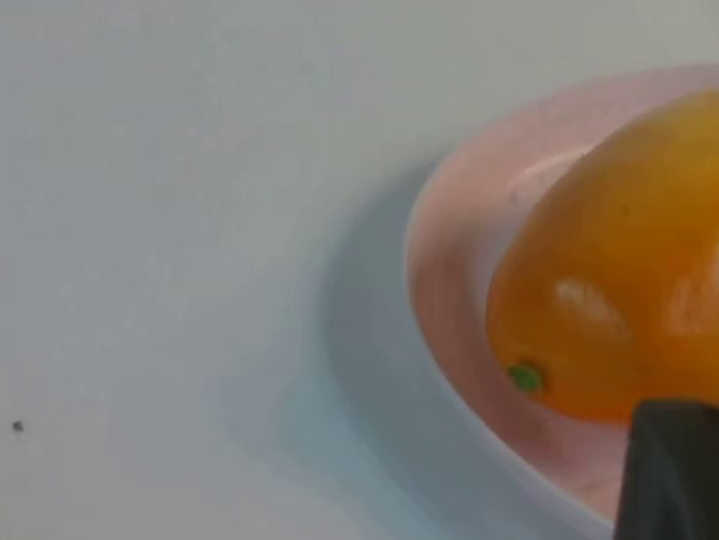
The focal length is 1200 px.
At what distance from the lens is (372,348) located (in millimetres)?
304

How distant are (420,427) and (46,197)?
0.14 meters

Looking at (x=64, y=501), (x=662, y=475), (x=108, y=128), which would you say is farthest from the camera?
(x=108, y=128)

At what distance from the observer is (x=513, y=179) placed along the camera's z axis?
13.63 inches

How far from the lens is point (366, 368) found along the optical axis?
0.30 metres

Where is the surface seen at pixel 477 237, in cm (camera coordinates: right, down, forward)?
(3.2, -0.9, 33.0)

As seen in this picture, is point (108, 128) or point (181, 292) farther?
point (108, 128)

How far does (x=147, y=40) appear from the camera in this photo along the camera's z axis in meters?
0.42

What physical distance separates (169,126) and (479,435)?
0.527 ft

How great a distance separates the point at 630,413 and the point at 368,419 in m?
0.06

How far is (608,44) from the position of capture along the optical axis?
1.360 ft

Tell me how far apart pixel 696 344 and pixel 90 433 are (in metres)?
0.14

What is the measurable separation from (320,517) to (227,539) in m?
0.02

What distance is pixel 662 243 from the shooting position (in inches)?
10.03

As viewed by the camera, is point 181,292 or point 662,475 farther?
point 181,292

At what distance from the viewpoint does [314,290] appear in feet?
1.05

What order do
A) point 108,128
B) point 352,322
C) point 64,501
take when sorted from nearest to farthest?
1. point 64,501
2. point 352,322
3. point 108,128

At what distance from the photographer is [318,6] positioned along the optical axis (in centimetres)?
43.7

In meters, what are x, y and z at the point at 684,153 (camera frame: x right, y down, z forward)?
(0.072, -0.026, 0.276)

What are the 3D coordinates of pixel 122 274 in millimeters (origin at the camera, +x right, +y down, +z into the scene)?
(-65, 1, 326)

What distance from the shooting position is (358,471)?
27.5 centimetres

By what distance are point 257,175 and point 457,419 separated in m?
0.11

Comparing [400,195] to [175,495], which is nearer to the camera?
[175,495]
